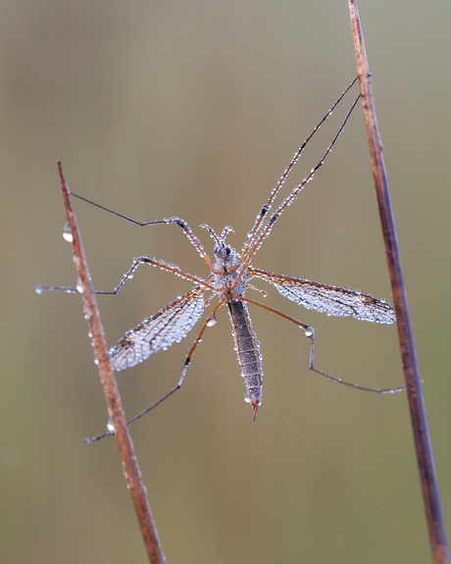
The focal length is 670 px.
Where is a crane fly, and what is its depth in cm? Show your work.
Pixel: (233, 293)
Edge pixels: (110, 349), (380, 299)
Apparent span = sqrt((380 - 110)**2 + (349 - 299)**2) = 275 px
Real span ~ 3.2 cm
Depth = focal length * real span / apparent span = 670 * 3.2 / 275 = 7.8 cm
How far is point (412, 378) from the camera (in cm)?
5.4
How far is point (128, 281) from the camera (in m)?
0.10
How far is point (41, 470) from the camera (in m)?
0.10
